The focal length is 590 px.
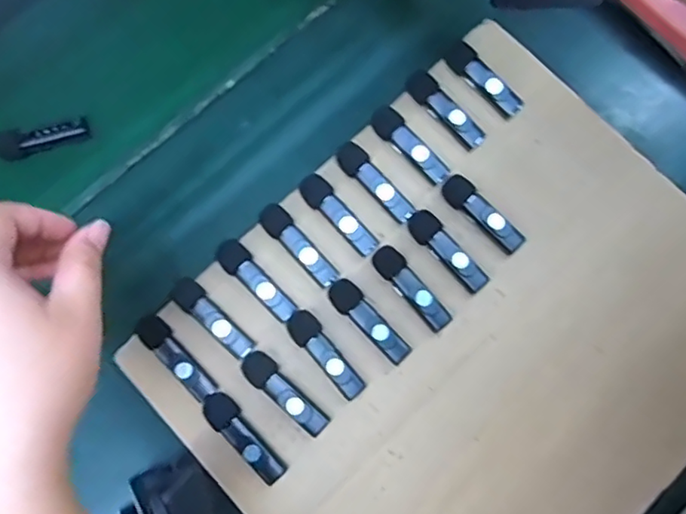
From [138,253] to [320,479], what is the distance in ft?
0.623

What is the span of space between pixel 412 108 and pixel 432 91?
17mm

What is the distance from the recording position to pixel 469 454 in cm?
37.5

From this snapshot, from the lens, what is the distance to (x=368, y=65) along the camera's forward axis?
1.368ft

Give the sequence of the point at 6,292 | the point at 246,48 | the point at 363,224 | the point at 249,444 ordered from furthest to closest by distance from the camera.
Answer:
1. the point at 246,48
2. the point at 363,224
3. the point at 249,444
4. the point at 6,292

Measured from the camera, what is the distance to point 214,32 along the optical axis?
0.445 meters

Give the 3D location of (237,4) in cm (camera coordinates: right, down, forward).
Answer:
(-8.0, -19.2, 45.2)

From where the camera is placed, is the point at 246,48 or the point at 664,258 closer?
the point at 664,258

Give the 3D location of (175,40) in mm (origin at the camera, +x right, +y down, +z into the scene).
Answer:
(-125, -161, 442)

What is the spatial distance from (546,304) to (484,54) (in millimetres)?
177

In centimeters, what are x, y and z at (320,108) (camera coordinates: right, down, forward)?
(-1.6, -10.5, 41.8)

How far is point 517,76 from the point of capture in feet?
1.360

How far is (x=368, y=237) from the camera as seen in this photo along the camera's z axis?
1.285ft

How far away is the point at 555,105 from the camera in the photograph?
0.415 metres

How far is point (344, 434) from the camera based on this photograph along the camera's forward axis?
1.226ft

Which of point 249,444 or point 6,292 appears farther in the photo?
point 249,444

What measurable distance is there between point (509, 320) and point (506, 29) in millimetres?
208

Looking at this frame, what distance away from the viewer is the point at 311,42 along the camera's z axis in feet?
1.442

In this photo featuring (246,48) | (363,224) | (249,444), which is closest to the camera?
(249,444)

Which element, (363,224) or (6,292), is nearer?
(6,292)

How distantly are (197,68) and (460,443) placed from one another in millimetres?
321

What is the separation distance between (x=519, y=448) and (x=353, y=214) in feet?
0.600

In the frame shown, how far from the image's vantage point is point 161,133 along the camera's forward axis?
43.2 cm
